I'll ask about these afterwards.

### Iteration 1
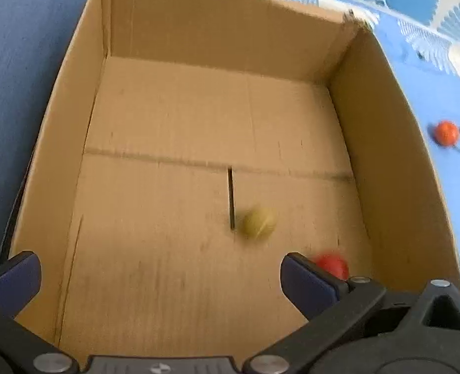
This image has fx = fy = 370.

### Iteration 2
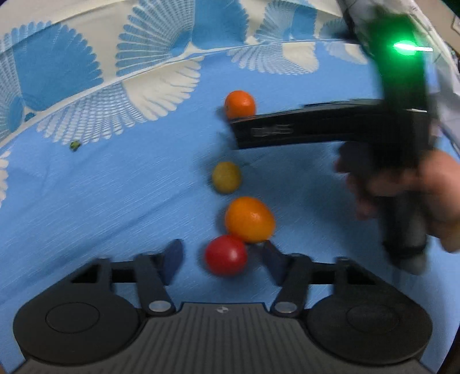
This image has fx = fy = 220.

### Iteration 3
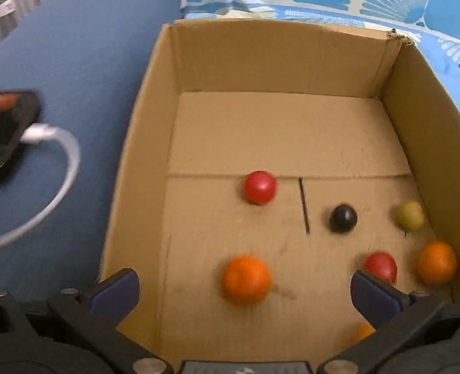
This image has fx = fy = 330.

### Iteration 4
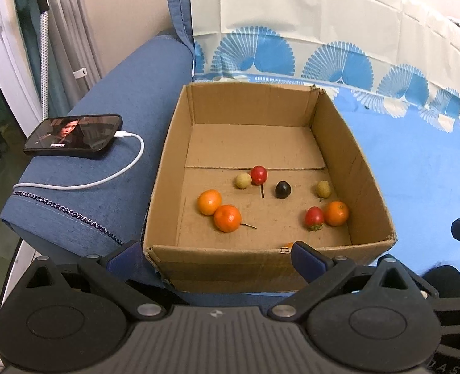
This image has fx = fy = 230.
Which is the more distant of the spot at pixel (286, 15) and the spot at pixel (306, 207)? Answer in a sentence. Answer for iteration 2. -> The spot at pixel (286, 15) is the more distant one.
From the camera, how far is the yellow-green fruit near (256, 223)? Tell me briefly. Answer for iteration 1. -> 306 millimetres.
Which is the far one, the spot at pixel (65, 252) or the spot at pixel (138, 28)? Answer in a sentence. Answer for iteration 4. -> That would be the spot at pixel (138, 28).
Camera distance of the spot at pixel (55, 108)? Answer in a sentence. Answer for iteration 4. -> I'd estimate 612 millimetres.
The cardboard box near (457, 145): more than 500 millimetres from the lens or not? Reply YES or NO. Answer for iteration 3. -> NO
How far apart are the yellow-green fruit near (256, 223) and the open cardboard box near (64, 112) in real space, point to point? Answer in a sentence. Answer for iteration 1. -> It comes to 174 millimetres.
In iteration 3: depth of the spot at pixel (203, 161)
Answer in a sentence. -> Its depth is about 334 millimetres.
